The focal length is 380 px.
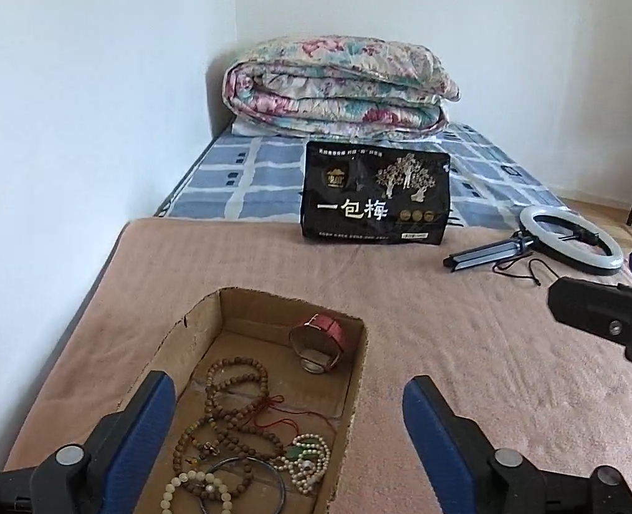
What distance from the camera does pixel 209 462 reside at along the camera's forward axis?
0.936 ft

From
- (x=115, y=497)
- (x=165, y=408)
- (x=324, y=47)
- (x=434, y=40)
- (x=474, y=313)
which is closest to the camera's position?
(x=115, y=497)

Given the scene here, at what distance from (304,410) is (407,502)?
0.13 m

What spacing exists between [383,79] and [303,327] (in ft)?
3.12

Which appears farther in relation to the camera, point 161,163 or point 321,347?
point 161,163

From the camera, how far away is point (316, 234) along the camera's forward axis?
0.59m

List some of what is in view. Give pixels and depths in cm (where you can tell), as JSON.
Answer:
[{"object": "pink blanket", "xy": [471, 385], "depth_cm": 37.9}, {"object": "cardboard tray", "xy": [349, 385]}]

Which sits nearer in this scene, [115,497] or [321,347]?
[115,497]

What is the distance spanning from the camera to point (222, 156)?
1009 mm

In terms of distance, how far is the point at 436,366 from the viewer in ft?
1.32

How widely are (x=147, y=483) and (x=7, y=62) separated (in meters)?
0.43

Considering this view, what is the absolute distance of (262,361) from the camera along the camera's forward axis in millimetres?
388

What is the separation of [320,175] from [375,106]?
701 mm

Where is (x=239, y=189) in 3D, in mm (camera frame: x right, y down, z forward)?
(-163, -148, 814)

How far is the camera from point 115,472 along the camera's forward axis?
0.07 m

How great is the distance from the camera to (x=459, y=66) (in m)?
1.48

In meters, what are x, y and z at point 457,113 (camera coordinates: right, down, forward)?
(0.652, -0.655, 1.595)

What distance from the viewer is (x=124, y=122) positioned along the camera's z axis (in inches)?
22.10
